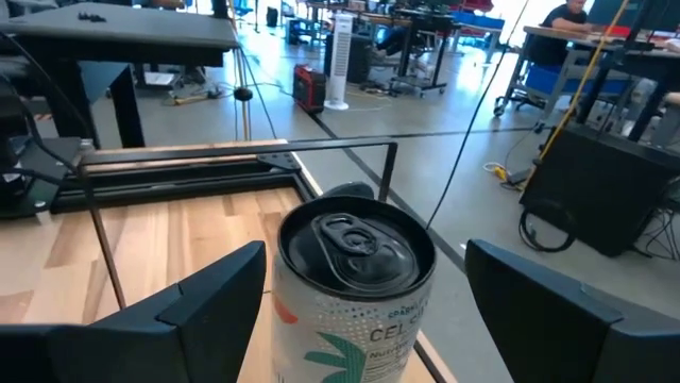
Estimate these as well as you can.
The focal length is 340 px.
What's the depth to the white cylindrical beverage can near 355,259 in metres? Roughly is fine.
Answer:
0.12 m
